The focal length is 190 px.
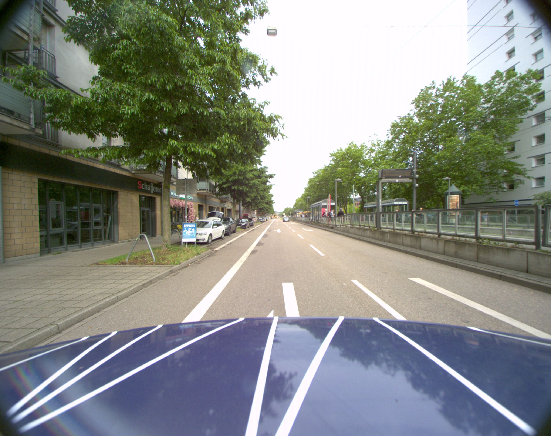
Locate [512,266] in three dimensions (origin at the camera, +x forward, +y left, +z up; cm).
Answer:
(429, -524, -103)

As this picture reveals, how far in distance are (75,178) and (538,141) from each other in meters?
47.9

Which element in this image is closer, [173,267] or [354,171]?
[173,267]

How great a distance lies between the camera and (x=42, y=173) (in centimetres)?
729

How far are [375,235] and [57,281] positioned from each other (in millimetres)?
12290

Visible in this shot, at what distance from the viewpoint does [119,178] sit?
10.9m

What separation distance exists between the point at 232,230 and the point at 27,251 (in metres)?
11.8

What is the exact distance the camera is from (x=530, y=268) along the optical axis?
3987 mm

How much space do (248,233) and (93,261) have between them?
513 inches

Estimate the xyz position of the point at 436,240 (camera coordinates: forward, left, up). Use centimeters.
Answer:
(653, -539, -69)

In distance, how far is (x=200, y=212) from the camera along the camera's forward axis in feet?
77.8

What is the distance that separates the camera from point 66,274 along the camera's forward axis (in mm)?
5567

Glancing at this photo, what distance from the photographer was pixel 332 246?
10.3m

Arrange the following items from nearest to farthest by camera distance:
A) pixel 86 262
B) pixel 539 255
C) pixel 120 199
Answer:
pixel 539 255, pixel 86 262, pixel 120 199

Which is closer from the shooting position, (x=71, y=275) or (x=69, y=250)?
(x=71, y=275)

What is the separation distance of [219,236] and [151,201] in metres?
5.87

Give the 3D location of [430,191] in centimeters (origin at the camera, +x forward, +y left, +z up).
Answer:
(3866, -3071, 574)

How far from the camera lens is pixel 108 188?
33.4 ft

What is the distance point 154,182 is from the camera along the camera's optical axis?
14.2 meters

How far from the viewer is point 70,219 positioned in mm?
14816

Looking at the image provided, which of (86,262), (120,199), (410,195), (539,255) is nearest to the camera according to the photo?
(539,255)

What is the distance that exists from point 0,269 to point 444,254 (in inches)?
553
